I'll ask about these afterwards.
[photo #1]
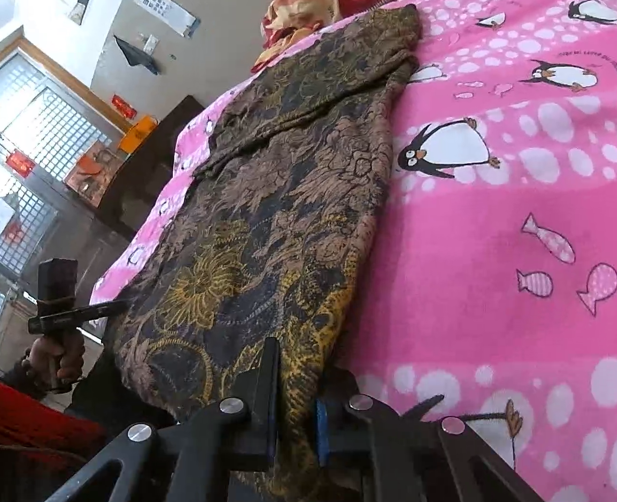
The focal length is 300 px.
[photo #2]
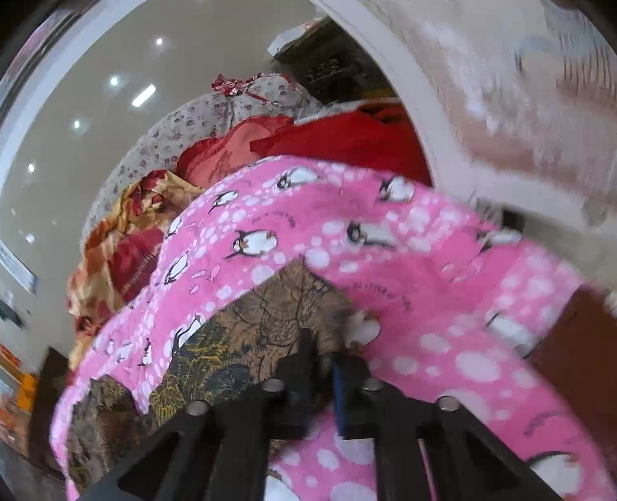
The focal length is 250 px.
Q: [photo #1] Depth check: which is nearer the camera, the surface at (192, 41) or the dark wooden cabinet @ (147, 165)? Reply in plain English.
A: Out of the surface at (192, 41) and the dark wooden cabinet @ (147, 165), closest to the camera is the surface at (192, 41).
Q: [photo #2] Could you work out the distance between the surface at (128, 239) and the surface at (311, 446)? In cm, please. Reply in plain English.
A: The actual distance between the surface at (128, 239) and the surface at (311, 446) is close to 73.5 centimetres.
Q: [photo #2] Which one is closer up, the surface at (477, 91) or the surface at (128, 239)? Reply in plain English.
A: Out of the surface at (477, 91) and the surface at (128, 239), closest to the camera is the surface at (477, 91).
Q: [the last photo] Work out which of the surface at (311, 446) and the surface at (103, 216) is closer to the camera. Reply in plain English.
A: Of the surface at (311, 446) and the surface at (103, 216), the shallower in depth is the surface at (311, 446).
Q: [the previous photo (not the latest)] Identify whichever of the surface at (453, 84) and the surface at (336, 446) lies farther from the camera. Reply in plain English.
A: Of the surface at (453, 84) and the surface at (336, 446), the more remote from the camera is the surface at (453, 84).
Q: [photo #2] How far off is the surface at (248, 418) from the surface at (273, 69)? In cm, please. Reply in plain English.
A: The actual distance between the surface at (273, 69) and the surface at (248, 418) is close to 107.1 centimetres.
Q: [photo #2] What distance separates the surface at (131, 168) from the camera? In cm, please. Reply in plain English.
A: In camera coordinates, the surface at (131, 168) has a depth of 65.5 centimetres.
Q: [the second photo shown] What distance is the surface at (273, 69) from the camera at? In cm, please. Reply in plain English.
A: In camera coordinates, the surface at (273, 69) has a depth of 79.4 centimetres.
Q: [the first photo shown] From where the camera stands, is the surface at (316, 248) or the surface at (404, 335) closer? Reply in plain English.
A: The nearer to the camera, of the surface at (316, 248) and the surface at (404, 335), is the surface at (404, 335).
